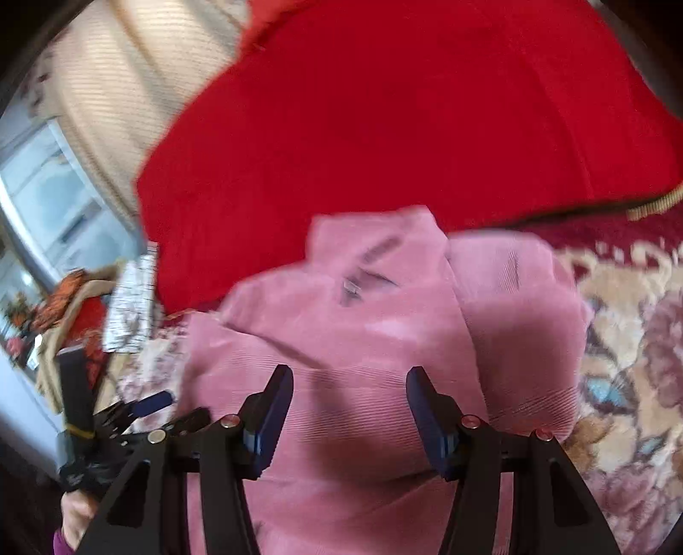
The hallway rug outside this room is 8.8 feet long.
- I'd like the distance from the camera to the point at 129,302. (Unit: inches) Say it as you would aloud.
- Twenty-five inches
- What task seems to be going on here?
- Someone seems to be handling or folding a piece of clothing with hand-held grippers.
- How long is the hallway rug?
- The hallway rug is 8.8 feet long.
- I'd like the distance from the camera to the garment at 376,342. (Unit: inches) Say it as you would aloud.
- Seven inches
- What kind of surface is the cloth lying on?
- It is lying on a soft, floral-patterned surface, like a couch or a bed cover.
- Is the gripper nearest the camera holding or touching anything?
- Its open jaws are over the pink cloth, but it's not clear whether they are touching it.
